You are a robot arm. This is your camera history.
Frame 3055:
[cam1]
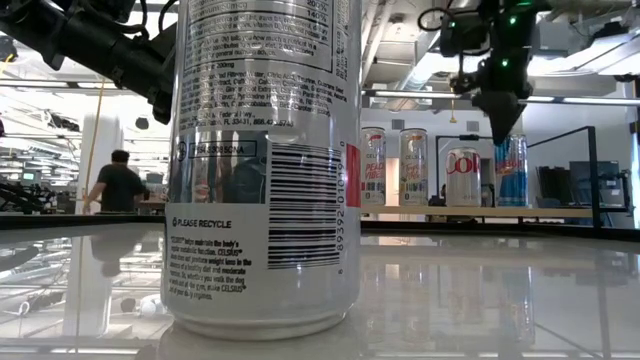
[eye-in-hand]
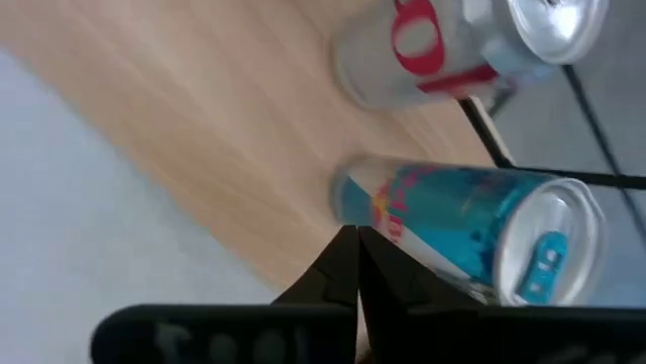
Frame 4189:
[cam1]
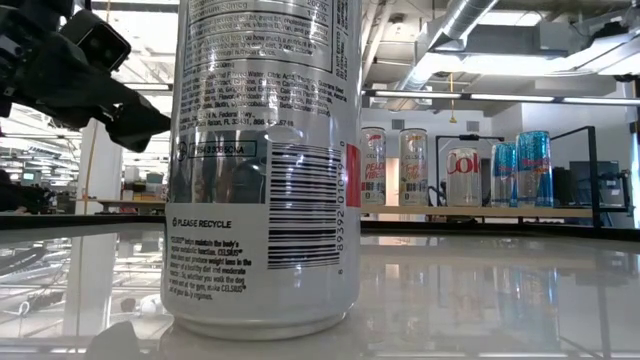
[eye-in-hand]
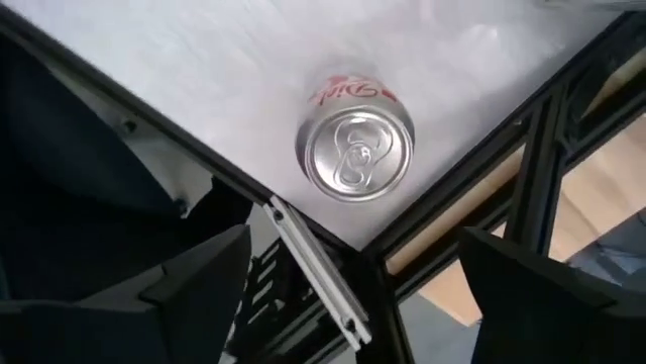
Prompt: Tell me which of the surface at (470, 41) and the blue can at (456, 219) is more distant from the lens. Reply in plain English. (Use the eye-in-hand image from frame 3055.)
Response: The blue can at (456, 219) is the more distant one.

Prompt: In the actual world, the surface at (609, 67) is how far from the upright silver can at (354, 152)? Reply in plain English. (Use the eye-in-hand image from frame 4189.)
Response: About 213 millimetres, straight-line.

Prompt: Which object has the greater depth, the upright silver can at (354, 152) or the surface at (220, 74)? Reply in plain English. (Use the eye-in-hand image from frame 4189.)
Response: The surface at (220, 74) is more distant.

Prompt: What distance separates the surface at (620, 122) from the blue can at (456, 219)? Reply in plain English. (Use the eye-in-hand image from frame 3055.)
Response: It comes to 2074 millimetres.

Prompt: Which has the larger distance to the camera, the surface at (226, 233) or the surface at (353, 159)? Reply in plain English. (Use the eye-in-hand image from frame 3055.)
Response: That would be the surface at (353, 159).

